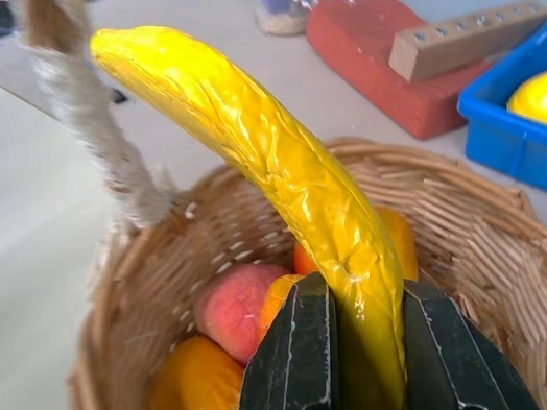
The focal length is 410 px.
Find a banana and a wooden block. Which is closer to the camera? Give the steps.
Banana: pixel (304, 193), depth ≈ 8.8 cm
Wooden block: pixel (470, 37), depth ≈ 39.2 cm
Compare the depths: 8.8 < 39.2
Closer: banana
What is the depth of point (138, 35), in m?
0.10
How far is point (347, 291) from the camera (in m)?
0.08
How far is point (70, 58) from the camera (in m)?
0.12
